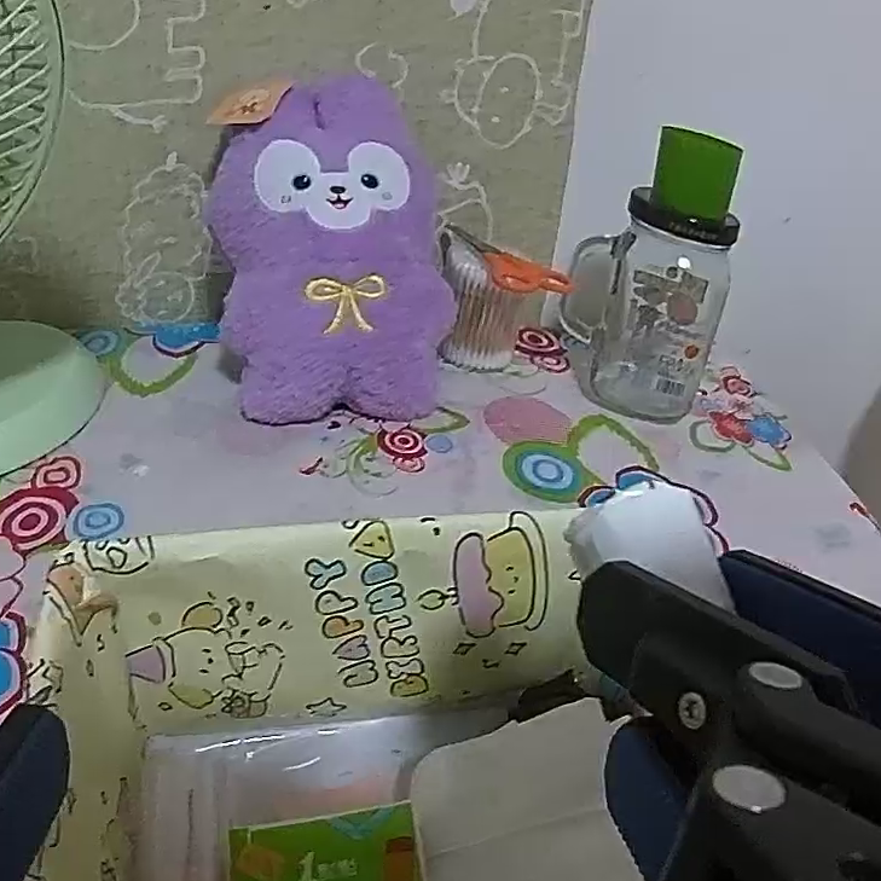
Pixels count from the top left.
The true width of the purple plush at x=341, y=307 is 12.0 centimeters.
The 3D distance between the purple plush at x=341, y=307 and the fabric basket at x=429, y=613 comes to 22.5 centimeters.
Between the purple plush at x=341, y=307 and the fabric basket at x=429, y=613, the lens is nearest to the fabric basket.
